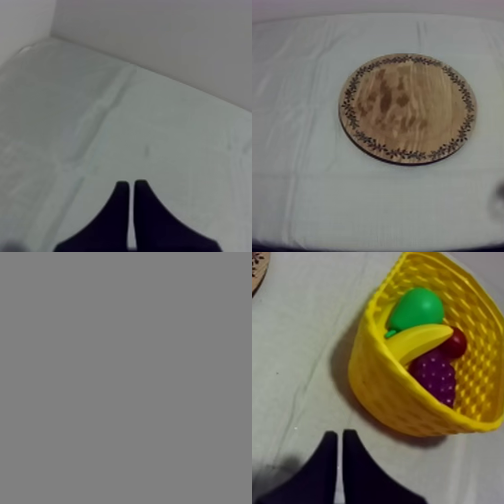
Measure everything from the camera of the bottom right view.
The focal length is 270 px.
### How far into the scene is the basket at [387, 383], counting from the camera, in inches?
8.8 in

### How far off is the banana at [419, 342] from whoever took this picture, in inches?
11.7 in

### Which is closest to the camera between the green pear at [418, 307] and the point at [287, 374]?
the point at [287, 374]

### ok so the point at [396, 362] and the point at [461, 302], which one is further away from the camera in this shot
the point at [461, 302]

### Need depth of the point at [319, 439] from the camera. I need it in inches.
10.1 in

